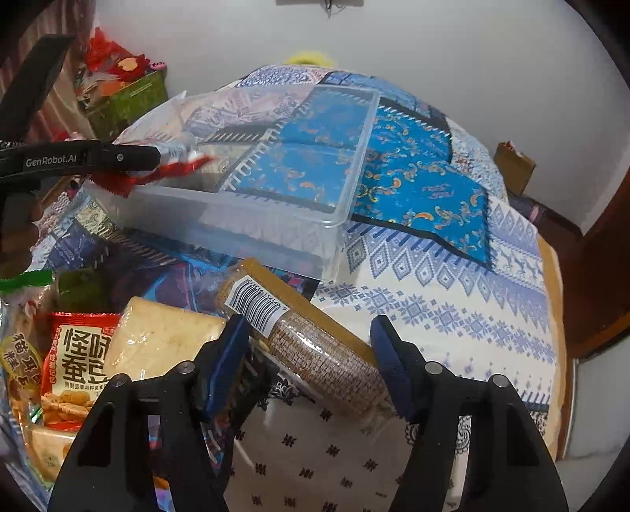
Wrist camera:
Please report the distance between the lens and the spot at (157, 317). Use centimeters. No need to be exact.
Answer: 11 cm.
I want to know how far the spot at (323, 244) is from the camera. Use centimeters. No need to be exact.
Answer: 13 cm.
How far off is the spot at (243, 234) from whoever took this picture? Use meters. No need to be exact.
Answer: 0.15 m.
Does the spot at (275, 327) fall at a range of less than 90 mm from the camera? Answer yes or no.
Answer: No.
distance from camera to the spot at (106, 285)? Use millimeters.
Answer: 164 mm.
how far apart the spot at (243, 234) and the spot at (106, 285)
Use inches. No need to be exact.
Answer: 6 in.
